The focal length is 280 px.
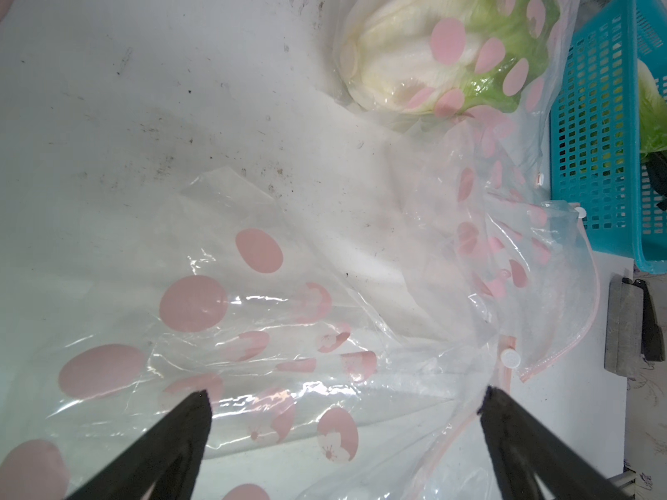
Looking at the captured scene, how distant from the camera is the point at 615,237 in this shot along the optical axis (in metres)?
0.333

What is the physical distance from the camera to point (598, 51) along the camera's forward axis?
0.353 metres

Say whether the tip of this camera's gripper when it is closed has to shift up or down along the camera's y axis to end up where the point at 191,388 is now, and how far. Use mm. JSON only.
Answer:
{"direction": "down", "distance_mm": 36}

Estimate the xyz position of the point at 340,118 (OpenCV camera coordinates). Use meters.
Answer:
(0.007, -0.107, 0.241)

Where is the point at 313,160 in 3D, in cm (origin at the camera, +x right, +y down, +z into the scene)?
(-1.6, -6.8, 23.0)

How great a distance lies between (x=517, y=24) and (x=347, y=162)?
157mm

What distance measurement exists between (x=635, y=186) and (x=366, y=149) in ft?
1.077

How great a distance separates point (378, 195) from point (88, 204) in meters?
0.205

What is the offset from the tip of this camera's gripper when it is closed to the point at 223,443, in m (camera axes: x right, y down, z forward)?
(-0.081, 0.076, 0.104)

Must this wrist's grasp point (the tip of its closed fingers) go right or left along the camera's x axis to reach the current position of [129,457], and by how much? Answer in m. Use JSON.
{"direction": "left", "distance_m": 0.054}

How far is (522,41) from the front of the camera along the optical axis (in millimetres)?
203

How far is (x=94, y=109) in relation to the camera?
0.169 metres

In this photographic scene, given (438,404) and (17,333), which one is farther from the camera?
(438,404)

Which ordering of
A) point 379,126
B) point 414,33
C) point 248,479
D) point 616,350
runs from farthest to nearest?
point 616,350 → point 379,126 → point 248,479 → point 414,33

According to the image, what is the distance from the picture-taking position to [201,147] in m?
0.194

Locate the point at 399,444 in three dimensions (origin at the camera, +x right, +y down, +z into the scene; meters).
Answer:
(0.066, 0.179, 0.274)

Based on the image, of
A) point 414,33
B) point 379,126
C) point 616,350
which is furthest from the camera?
point 616,350

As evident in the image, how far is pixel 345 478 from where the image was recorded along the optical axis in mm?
245

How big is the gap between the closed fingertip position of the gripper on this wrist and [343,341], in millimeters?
147

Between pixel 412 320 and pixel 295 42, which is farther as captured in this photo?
pixel 412 320

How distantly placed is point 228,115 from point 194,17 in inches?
2.42

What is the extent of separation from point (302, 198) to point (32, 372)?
0.590 feet

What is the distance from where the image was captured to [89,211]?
168 millimetres

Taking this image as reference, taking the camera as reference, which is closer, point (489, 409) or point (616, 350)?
point (489, 409)

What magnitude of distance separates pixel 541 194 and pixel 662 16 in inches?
11.84

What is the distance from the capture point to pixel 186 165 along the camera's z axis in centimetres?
19.0

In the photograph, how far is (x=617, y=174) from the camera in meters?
0.330
